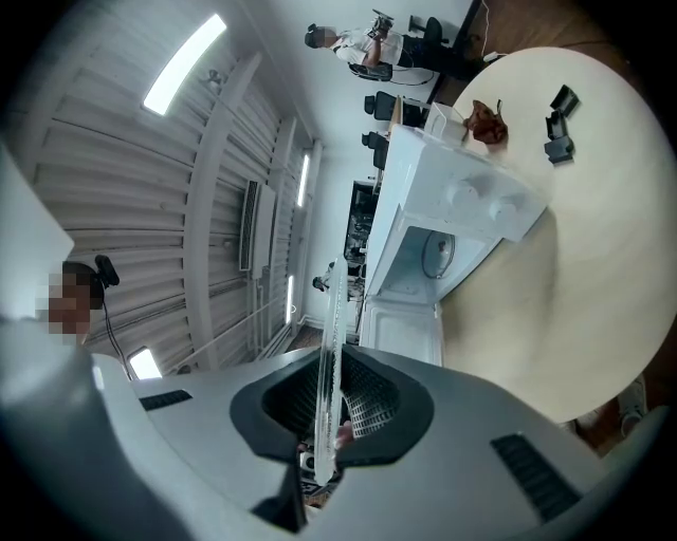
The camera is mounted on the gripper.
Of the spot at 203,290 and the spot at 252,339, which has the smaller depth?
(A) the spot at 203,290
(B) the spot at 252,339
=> (A)
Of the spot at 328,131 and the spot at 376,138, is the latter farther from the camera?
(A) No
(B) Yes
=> (A)
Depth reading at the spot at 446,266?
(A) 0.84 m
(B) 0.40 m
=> (B)
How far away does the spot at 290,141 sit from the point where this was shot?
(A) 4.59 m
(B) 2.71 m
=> (B)
